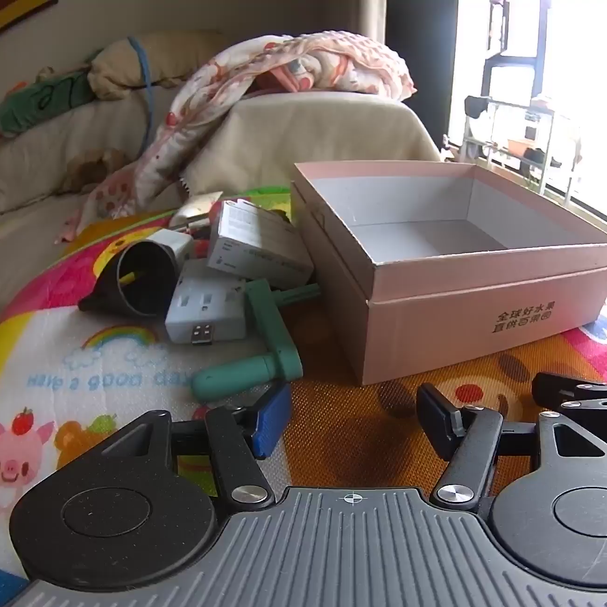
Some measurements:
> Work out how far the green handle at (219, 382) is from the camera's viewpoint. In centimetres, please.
I'd estimate 15.7 cm.
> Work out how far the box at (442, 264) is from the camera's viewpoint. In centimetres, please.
I'd estimate 14.7 cm.
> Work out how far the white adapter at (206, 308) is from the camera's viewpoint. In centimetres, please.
I'd estimate 19.4 cm.
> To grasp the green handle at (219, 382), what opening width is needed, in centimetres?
1.5 cm or so.
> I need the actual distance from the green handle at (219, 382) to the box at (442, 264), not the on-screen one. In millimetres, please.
Close to 117 mm.
